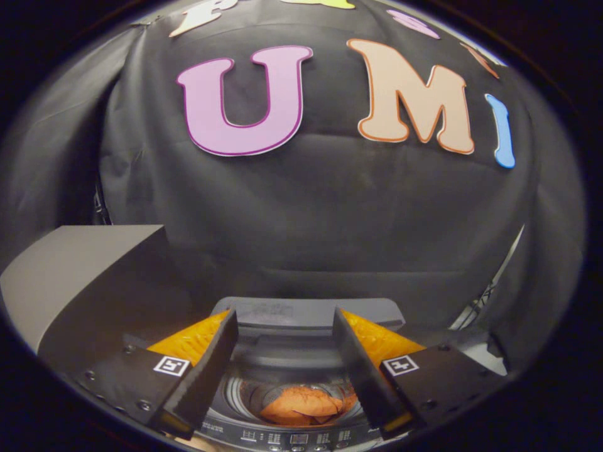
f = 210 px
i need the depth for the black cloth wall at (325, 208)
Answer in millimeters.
437 mm

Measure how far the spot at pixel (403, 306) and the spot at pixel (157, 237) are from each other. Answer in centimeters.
71.8 cm

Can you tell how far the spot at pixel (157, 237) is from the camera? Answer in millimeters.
222 mm

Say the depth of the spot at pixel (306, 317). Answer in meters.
0.334 m

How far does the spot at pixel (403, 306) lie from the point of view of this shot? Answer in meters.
0.591 m

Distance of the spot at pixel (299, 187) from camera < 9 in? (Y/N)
N

